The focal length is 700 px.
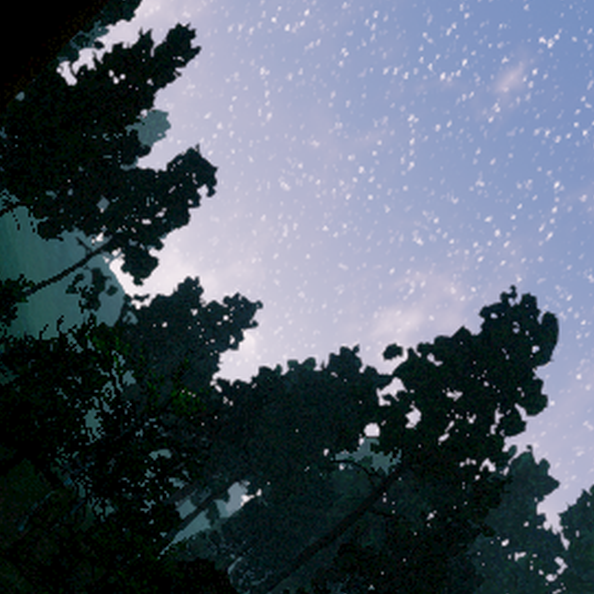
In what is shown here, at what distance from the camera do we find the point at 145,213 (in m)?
70.5

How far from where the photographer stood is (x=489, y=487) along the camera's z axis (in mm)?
68641

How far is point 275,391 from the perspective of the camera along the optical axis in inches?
2990

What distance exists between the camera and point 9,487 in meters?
49.6

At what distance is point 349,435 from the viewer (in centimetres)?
7063

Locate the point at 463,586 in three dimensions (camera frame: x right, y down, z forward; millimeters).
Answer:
(17949, 31376, 74675)

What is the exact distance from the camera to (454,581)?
7311 cm

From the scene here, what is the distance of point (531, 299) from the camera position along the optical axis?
7987 centimetres

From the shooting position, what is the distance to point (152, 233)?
228 ft

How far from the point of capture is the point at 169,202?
71.2 metres
